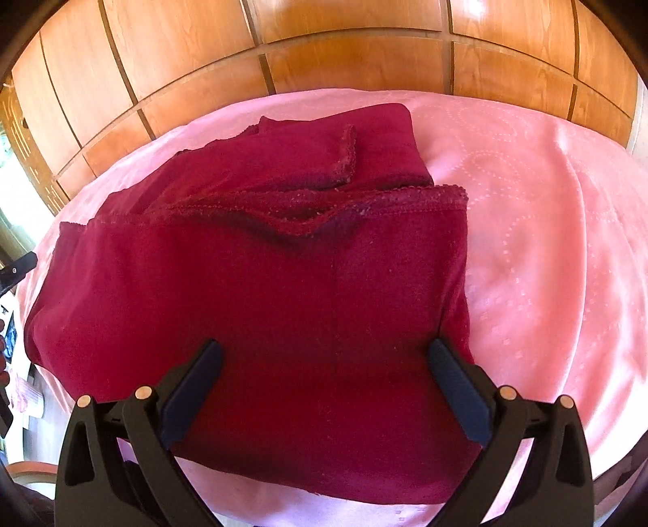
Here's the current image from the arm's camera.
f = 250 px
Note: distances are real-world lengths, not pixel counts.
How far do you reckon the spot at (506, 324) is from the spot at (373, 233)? 8.9 cm
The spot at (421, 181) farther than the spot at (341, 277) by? 2.5 cm
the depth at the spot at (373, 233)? 12.4 cm
